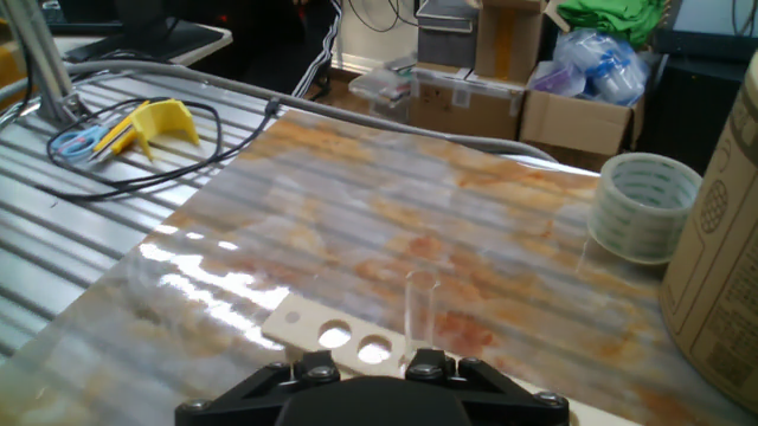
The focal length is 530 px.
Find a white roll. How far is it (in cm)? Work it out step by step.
Pixel: (648, 185)
Opposite edges: (619, 256), (659, 156)
Size in the image = sqrt((659 - 619)**2 + (256 - 156)**2) = 108 px
True size ~ 10.9 cm
Depth = focal length * true size / size in the image = 530 * 10.9 / 108 = 53.5 cm
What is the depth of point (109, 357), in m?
0.432
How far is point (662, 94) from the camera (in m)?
1.564
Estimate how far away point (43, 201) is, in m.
0.585
